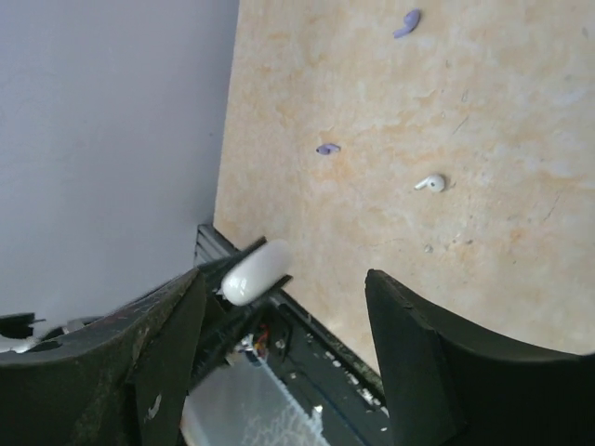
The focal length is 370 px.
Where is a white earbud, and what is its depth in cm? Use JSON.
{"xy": [434, 181], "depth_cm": 34.2}
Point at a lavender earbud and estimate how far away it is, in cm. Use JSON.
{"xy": [412, 19], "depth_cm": 35.9}
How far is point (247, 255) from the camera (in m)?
0.227
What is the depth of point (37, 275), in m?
0.705
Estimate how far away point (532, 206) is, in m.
0.284
